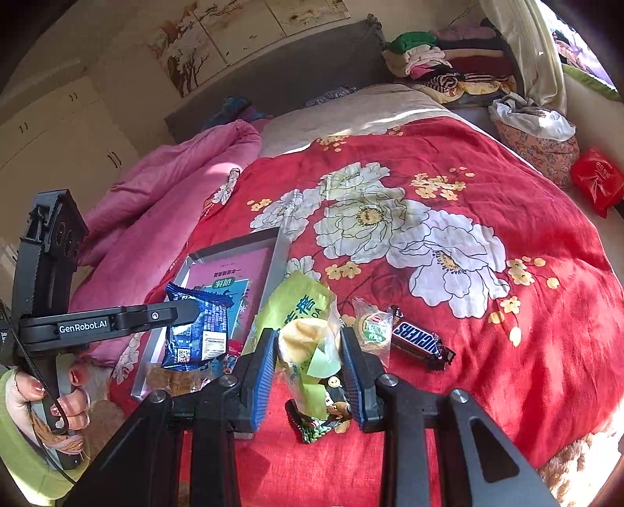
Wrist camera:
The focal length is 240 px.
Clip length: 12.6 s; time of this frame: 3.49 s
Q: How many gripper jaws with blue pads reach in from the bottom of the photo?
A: There are two gripper jaws with blue pads.
Q: Could you tell me how far apart the green pastry bag @ (302,332) and the bed @ (507,351) really are, in centimeters?
A: 18.1 cm
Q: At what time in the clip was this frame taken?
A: This frame was taken at 3.49 s.
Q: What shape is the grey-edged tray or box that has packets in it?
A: It is rectangular.
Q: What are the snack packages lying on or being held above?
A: They are on or above a bed with a red flowered cover.
